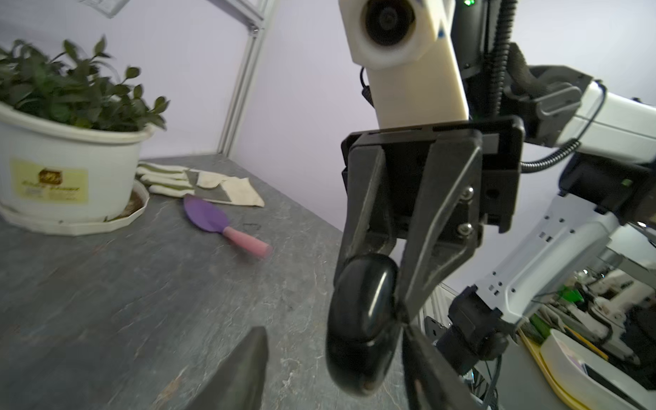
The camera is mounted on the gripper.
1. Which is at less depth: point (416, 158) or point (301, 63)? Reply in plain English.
Closer: point (416, 158)
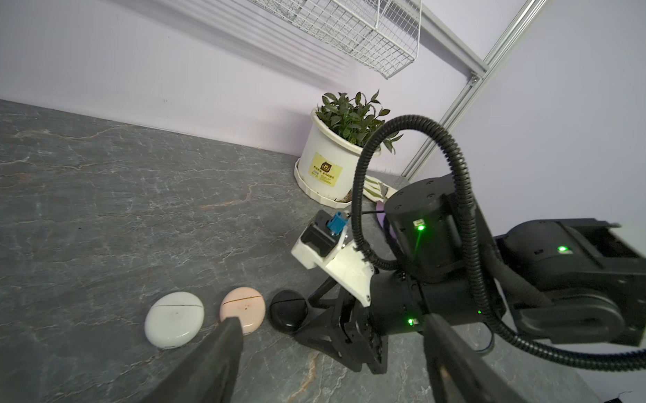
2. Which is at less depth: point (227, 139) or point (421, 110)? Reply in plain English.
Closer: point (227, 139)
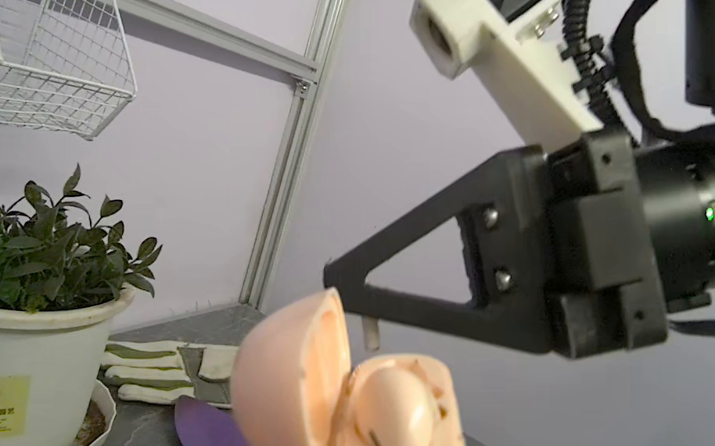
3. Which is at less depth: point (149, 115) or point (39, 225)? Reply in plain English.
Closer: point (39, 225)
